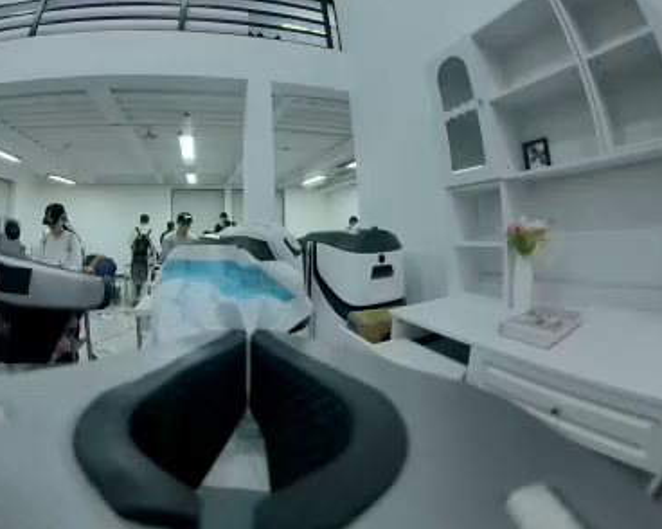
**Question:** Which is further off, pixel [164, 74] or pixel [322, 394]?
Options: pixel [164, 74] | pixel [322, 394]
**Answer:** pixel [164, 74]

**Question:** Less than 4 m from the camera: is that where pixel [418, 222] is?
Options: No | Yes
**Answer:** Yes

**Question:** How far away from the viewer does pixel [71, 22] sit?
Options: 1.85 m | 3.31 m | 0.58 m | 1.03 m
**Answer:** 1.03 m

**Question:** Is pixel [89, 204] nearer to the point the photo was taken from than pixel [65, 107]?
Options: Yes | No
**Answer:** No

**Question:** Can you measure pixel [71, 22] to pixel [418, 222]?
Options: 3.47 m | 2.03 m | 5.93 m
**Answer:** 3.47 m

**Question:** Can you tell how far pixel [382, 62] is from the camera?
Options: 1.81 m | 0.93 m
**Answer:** 1.81 m

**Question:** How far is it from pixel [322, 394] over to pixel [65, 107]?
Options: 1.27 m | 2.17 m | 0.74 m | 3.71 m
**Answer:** 3.71 m

